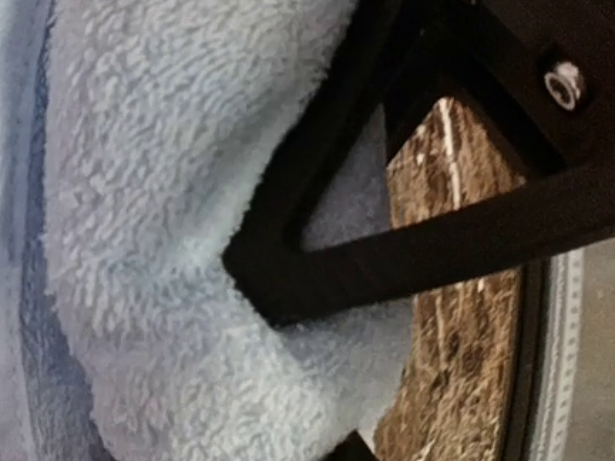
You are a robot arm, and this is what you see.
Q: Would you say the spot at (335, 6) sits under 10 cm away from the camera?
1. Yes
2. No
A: 1
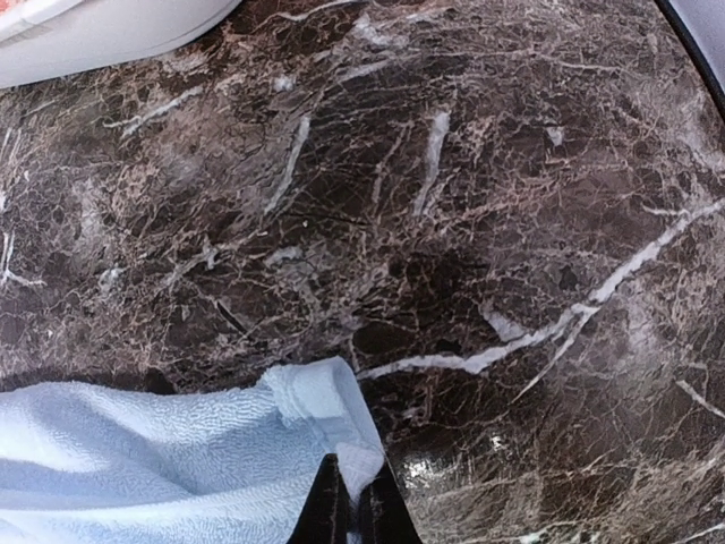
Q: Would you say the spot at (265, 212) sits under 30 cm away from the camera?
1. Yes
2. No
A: 1
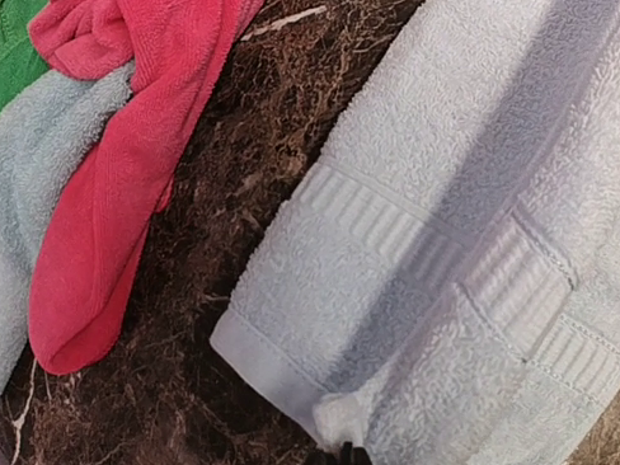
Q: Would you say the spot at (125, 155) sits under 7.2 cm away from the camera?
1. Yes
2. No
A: 2
